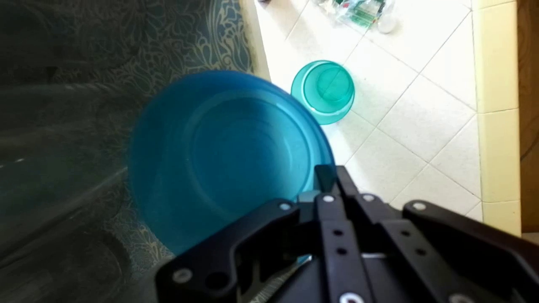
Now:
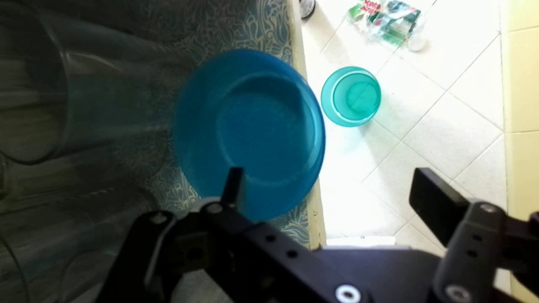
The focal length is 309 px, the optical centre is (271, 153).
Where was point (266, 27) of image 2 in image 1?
[222, 52]
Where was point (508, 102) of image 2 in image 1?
[480, 82]
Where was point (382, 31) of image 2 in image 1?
[350, 13]
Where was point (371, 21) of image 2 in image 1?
[338, 2]
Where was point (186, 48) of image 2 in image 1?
[129, 76]
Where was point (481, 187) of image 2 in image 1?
[456, 168]
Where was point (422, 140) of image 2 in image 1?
[396, 125]
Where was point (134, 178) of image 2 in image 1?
[91, 224]
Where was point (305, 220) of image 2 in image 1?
hidden
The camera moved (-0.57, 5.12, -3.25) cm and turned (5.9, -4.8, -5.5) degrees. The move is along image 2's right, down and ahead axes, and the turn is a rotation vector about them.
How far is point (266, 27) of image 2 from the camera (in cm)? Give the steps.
Same point in image 1: (222, 52)
Lens distortion: small
Corrected for the turn = (222, 52) rotated by (-5.9, 4.8, 5.5) degrees = (257, 84)
Disparity in y = 84 - 27 = 57 px
Pixels from centre = 84 - 153 = -69 px
Depth = (focal length · move down - pixels from centre · move ahead) / disparity = (309 · 5.12 - (-69) · (-3.25)) / 57 = (1582.08 - 224.25) / 57 = 1357.83 / 57 = 23.8 cm
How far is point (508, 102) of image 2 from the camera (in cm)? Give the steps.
Same point in image 1: (480, 82)
Lens distortion: small
Corrected for the turn = (480, 82) rotated by (-5.9, 4.8, 5.5) degrees = (521, 134)
Disparity in y = 134 - 102 = 32 px
Pixels from centre = 134 - 153 = -19 px
Depth = (focal length · move down - pixels from centre · move ahead) / disparity = (309 · 5.12 - (-19) · (-3.25)) / 32 = (1582.08 - 61.75) / 32 = 1520.33 / 32 = 47.5 cm
